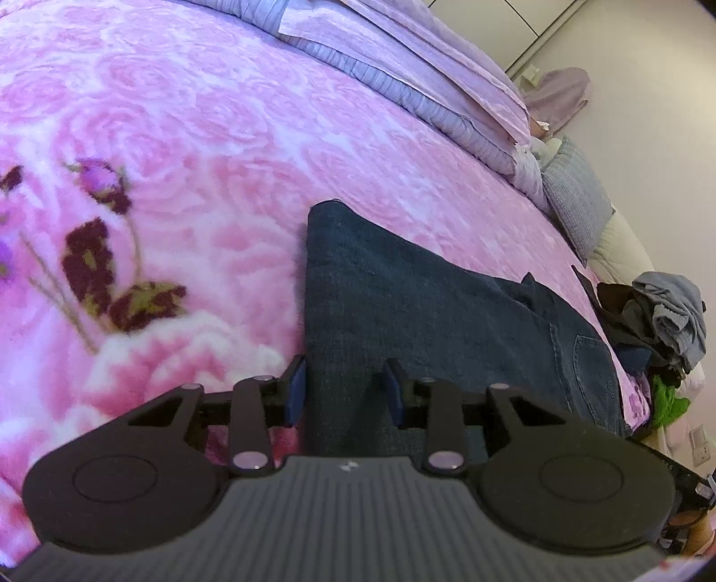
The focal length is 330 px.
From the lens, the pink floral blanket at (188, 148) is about 216 mm away.
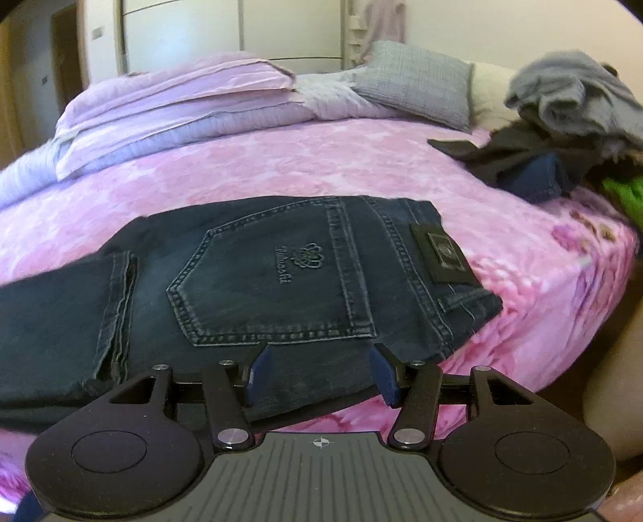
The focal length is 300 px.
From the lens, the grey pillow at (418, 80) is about 798 mm away.
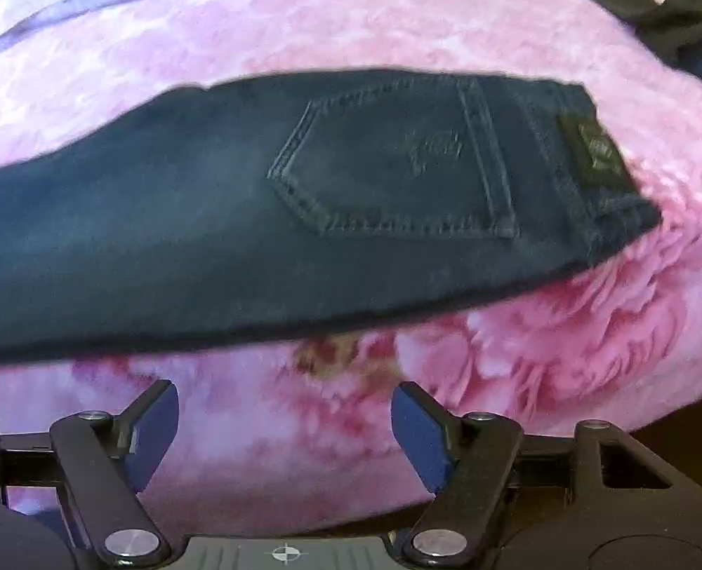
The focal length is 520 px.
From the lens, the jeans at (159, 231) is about 345 mm away.
